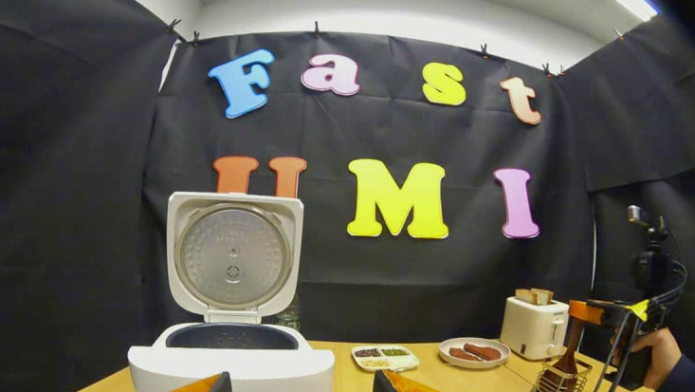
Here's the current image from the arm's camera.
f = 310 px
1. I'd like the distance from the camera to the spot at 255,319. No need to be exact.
Around 472 mm
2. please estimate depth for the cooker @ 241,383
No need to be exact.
Around 203 mm
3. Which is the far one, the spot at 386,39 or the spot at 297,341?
The spot at 386,39
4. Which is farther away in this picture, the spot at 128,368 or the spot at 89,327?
The spot at 89,327
